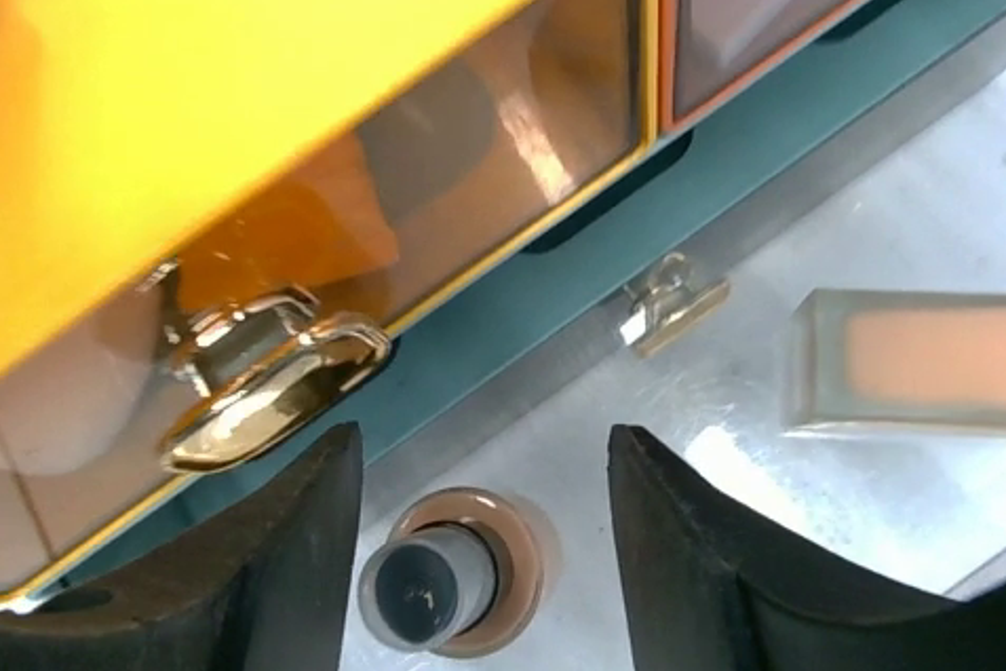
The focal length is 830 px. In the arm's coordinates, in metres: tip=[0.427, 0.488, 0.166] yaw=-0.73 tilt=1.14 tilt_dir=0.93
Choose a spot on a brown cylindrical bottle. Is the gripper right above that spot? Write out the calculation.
Brown cylindrical bottle: at (450, 581)
Going straight down, the gripper lands at: (567, 503)
Gap right in the picture: about -0.005 m
Gap up in the picture: about -0.023 m
Picture right, in the arm's axes = (cos(yaw), sin(yaw)) = (cos(-0.73), sin(-0.73)) = (0.745, -0.667)
Picture up, in the arm's axes = (-sin(yaw), cos(yaw)) = (0.667, 0.745)
Move = gap right * picture right + gap up * picture up = -0.005 * (0.745, -0.667) + (-0.023) * (0.667, 0.745) = (-0.019, -0.014) m
Target = tip + move = (0.427, 0.488) + (-0.019, -0.014) = (0.408, 0.474) m
Length of the move = sqrt((-0.019)^2 + (-0.014)^2) = 0.024 m
Lined up (within 0.02 m)? 0.024 >= 0.02, so no
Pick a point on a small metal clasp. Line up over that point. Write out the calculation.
Small metal clasp: at (671, 307)
Going straight down, the gripper lands at: (567, 503)
Gap right in the picture: about 0.040 m
Gap up in the picture: about 0.059 m
Picture right, in the arm's axes = (cos(yaw), sin(yaw)) = (cos(-0.73), sin(-0.73)) = (0.745, -0.667)
Picture up, in the arm's axes = (-sin(yaw), cos(yaw)) = (0.667, 0.745)
Move = gap right * picture right + gap up * picture up = 0.040 * (0.745, -0.667) + 0.059 * (0.667, 0.745) = (0.069, 0.017) m
Target = tip + move = (0.427, 0.488) + (0.069, 0.017) = (0.496, 0.505) m
Length of the move = sqrt(0.069^2 + 0.017^2) = 0.071 m
Lined up before moving (within 0.02 m)? 0.071 >= 0.02, so no
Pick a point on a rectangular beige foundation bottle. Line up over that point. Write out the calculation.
Rectangular beige foundation bottle: at (956, 359)
Going straight down, the gripper lands at: (567, 503)
Gap right in the picture: about 0.102 m
Gap up in the picture: about 0.024 m
Picture right, in the arm's axes = (cos(yaw), sin(yaw)) = (cos(-0.73), sin(-0.73)) = (0.745, -0.667)
Picture up, in the arm's axes = (-sin(yaw), cos(yaw)) = (0.667, 0.745)
Move = gap right * picture right + gap up * picture up = 0.102 * (0.745, -0.667) + 0.024 * (0.667, 0.745) = (0.092, -0.050) m
Target = tip + move = (0.427, 0.488) + (0.092, -0.050) = (0.519, 0.438) m
Length of the move = sqrt(0.092^2 + (-0.050)^2) = 0.105 m
Lined up before moving (within 0.02 m)? 0.105 >= 0.02, so no
